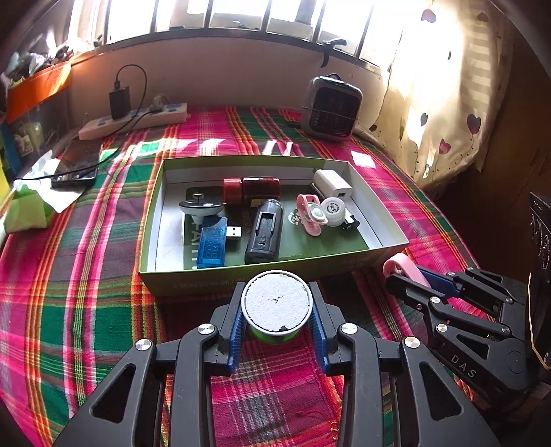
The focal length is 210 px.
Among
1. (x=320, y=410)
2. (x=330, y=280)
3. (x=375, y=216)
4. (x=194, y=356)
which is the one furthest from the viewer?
(x=375, y=216)

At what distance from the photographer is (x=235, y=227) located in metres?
0.192

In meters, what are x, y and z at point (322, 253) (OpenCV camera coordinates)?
(0.046, 0.020, 0.204)

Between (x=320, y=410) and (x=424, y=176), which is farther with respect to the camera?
(x=424, y=176)

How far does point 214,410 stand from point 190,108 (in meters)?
0.565

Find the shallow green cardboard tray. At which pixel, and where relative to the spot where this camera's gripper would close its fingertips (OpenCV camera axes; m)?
(220,285), offset (-0.039, 0.004, 0.018)

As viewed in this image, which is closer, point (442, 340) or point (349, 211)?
point (442, 340)

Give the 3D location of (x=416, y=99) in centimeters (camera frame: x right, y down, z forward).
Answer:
(40.5, -38.6, 41.7)

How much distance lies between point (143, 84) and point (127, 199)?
1.309 ft

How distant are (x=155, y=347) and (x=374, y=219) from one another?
25.0 centimetres

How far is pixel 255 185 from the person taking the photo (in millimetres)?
207

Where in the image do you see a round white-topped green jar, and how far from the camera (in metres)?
[274,306], 0.095 metres

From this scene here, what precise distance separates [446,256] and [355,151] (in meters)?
0.287

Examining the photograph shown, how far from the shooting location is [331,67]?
1.443ft

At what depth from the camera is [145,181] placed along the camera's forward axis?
0.745 ft

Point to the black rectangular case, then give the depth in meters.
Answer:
(263, 230), 0.180 meters

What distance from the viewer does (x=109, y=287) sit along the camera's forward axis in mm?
136

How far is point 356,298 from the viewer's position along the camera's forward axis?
0.178 meters

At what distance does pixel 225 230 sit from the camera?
0.180 meters

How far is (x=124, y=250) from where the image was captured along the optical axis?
0.162 m
